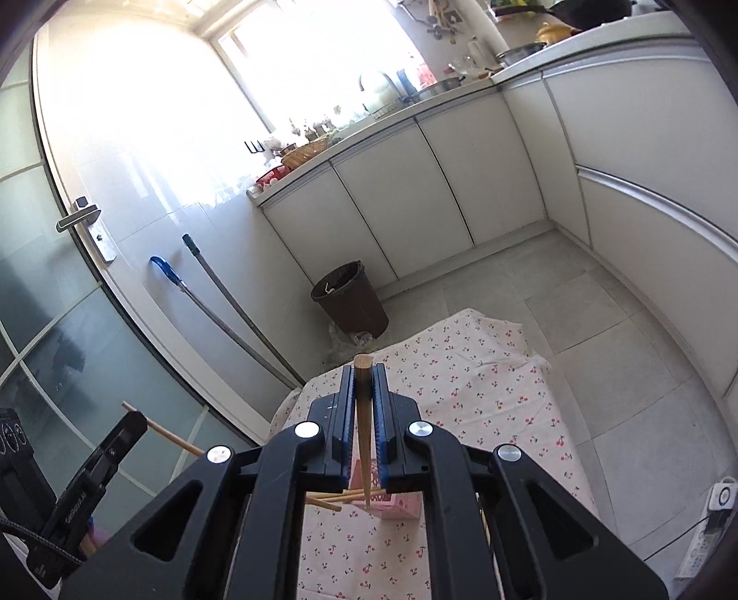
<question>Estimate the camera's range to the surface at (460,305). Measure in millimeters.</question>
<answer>approx. 1139 millimeters</answer>
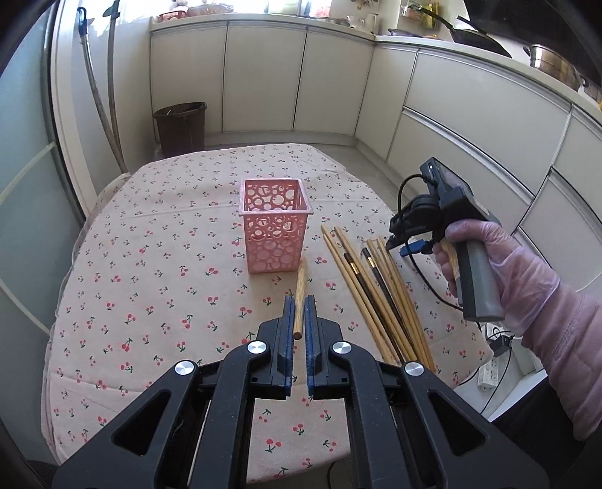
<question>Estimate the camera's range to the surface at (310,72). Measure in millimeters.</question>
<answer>approx. 1005 millimeters</answer>
